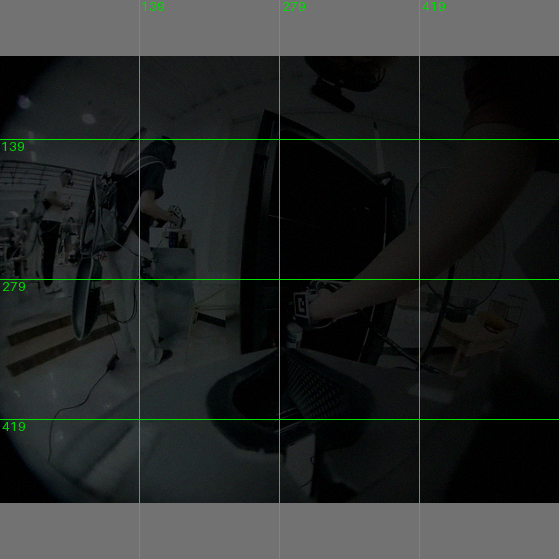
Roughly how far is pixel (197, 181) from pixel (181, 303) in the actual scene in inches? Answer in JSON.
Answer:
{"answer_in": 50}
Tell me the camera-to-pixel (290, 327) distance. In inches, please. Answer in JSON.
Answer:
{"answer_in": 20}
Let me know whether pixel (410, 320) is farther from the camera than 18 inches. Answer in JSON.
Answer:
{"answer": true}
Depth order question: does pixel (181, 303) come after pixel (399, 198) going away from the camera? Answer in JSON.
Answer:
{"answer": true}
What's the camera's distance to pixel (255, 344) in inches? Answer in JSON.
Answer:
{"answer_in": 9}
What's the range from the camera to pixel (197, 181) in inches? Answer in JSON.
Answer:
{"answer_in": 47}
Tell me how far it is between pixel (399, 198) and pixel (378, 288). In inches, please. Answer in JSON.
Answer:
{"answer_in": 12}
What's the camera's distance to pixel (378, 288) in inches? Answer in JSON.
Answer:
{"answer_in": 7}
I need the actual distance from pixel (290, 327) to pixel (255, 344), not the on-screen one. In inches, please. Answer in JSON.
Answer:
{"answer_in": 12}
